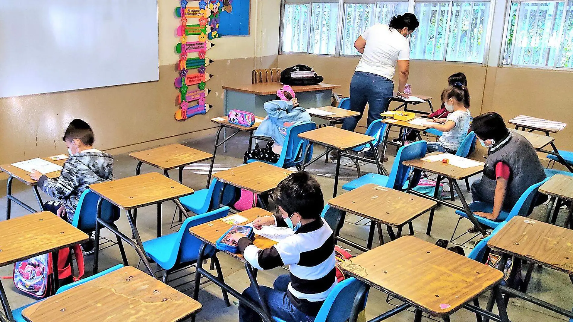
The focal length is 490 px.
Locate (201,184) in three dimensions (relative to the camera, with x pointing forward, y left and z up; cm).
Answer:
(477, 83, -23)

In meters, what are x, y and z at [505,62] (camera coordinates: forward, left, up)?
(6.41, -2.87, 1.29)

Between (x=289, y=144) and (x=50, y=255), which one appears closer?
(x=50, y=255)

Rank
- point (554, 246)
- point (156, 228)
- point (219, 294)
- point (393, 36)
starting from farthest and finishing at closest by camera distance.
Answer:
point (393, 36) > point (156, 228) > point (219, 294) > point (554, 246)

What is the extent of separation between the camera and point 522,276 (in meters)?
3.15

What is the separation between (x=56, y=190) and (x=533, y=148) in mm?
3148

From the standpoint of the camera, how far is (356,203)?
106 inches

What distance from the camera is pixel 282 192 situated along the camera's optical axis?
1.98 meters

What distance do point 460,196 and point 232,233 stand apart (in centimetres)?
188

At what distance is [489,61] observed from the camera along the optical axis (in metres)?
6.43

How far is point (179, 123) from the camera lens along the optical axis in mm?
6496

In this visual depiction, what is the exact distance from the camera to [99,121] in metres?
5.51

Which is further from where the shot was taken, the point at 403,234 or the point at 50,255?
the point at 403,234

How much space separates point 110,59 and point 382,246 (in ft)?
14.3

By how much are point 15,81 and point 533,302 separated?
183 inches

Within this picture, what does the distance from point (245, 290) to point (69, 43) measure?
3942mm

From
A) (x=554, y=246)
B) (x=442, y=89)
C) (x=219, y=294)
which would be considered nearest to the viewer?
(x=554, y=246)

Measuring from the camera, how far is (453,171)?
3283 millimetres

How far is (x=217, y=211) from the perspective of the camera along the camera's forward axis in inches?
96.0

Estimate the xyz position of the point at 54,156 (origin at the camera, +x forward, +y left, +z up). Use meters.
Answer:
(3.51, 1.66, 0.03)

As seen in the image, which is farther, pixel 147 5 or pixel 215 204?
pixel 147 5

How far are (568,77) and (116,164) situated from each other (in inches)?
213

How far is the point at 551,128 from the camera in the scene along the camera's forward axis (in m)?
4.70
